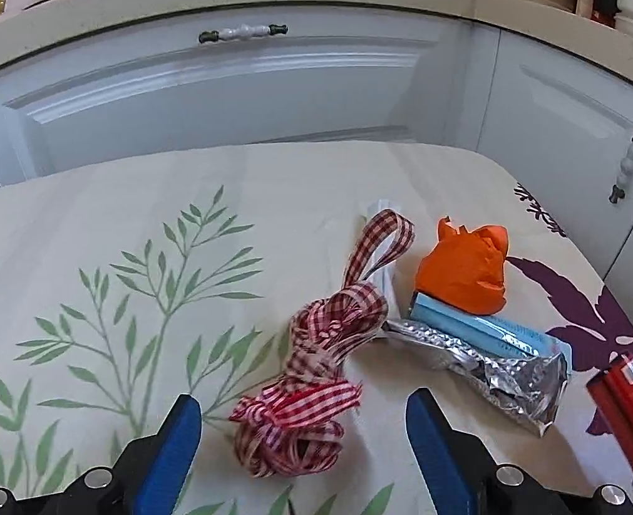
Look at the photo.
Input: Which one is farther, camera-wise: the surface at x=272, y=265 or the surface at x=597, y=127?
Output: the surface at x=597, y=127
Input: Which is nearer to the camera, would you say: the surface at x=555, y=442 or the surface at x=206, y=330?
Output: the surface at x=555, y=442
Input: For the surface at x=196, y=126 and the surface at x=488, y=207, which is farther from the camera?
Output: the surface at x=196, y=126
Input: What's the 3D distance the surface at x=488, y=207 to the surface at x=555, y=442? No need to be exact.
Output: 18 centimetres
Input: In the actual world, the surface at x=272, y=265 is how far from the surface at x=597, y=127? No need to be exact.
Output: 52 centimetres
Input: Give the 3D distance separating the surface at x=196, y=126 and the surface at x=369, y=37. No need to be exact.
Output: 30 centimetres
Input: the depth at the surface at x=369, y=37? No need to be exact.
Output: 53 centimetres
